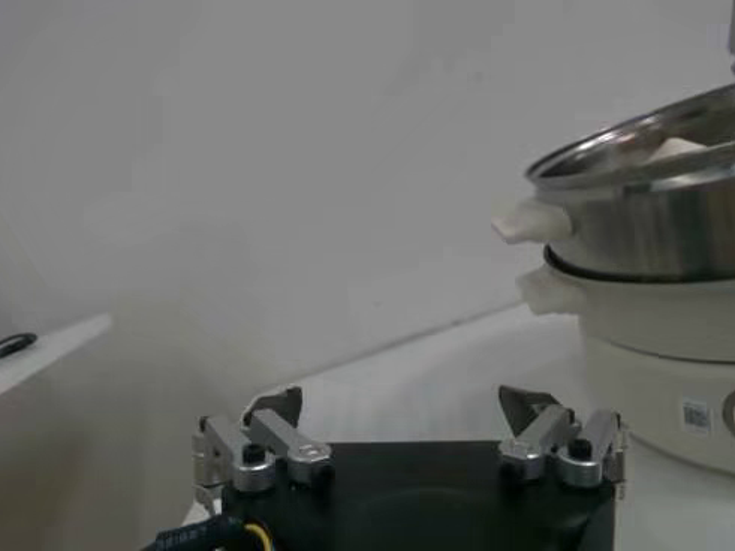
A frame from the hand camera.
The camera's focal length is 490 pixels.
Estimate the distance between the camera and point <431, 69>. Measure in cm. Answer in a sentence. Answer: From the lens, point <431, 69> is about 65.6 cm away.
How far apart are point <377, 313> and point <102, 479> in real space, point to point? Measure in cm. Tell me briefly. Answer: Straight-line distance, point <377, 313> to point <102, 479>: 55.0 cm.
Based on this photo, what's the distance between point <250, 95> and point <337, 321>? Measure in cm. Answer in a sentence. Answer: A string stretched from point <250, 95> to point <337, 321> would measure 34.4 cm.
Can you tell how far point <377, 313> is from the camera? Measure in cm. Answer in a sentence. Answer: The distance between the lens and point <377, 313> is 75.6 cm.
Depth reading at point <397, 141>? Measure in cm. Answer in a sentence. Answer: Seen from the camera, point <397, 141> lies at a depth of 68.1 cm.
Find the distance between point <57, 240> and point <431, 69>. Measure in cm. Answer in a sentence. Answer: Measured point to point, point <57, 240> and point <431, 69> are 57.7 cm apart.
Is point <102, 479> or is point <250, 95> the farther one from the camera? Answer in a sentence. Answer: Of point <102, 479> and point <250, 95>, the more distant from the viewpoint is point <102, 479>.
